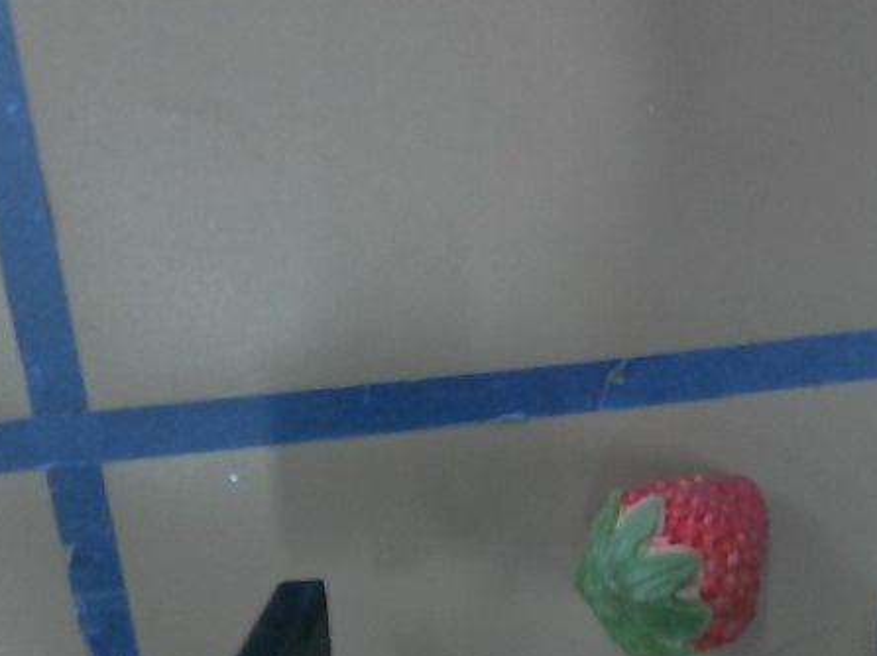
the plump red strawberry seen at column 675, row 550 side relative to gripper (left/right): Right.
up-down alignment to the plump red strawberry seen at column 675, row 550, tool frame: Up 1 centimetre.
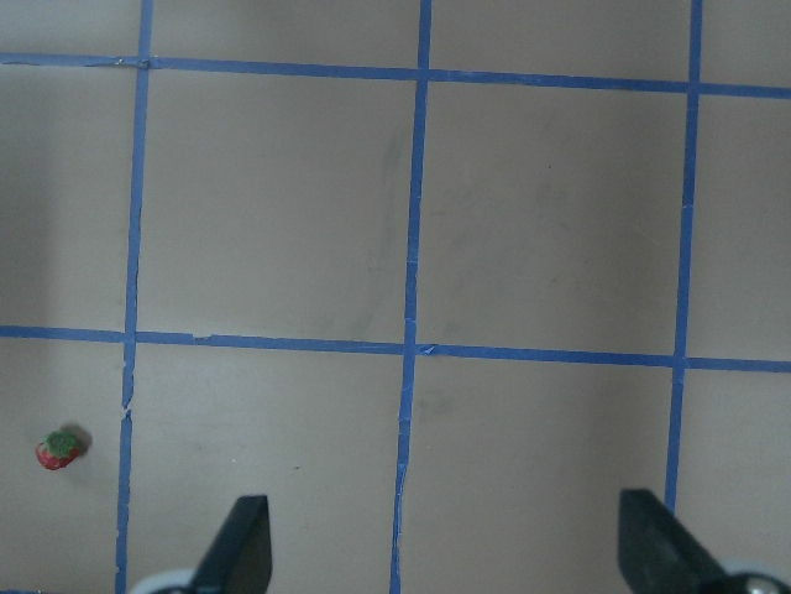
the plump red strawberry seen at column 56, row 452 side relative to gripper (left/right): Left.
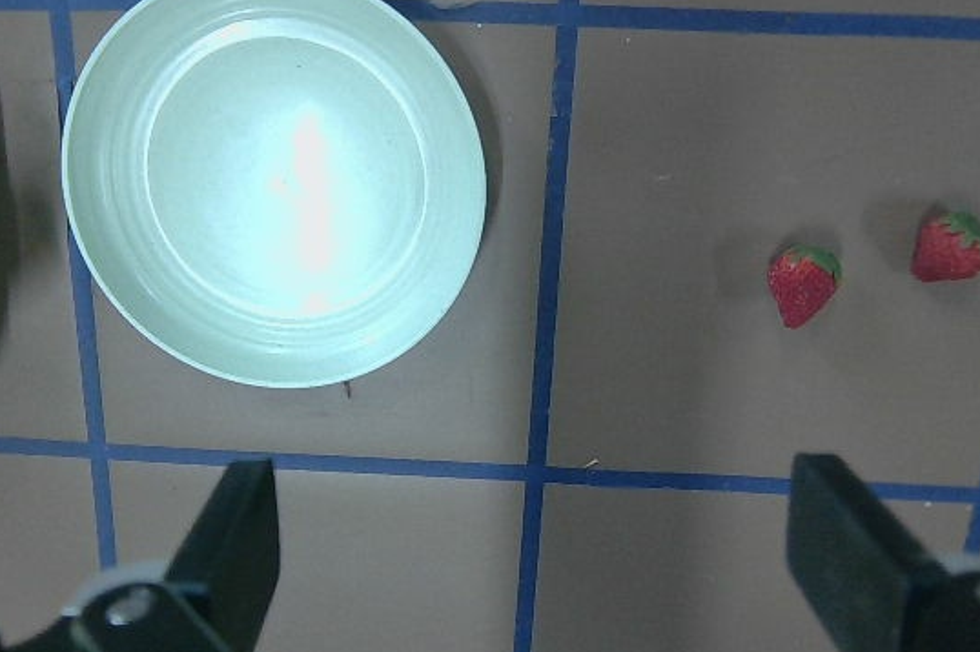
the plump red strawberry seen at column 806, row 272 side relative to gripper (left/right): Right.
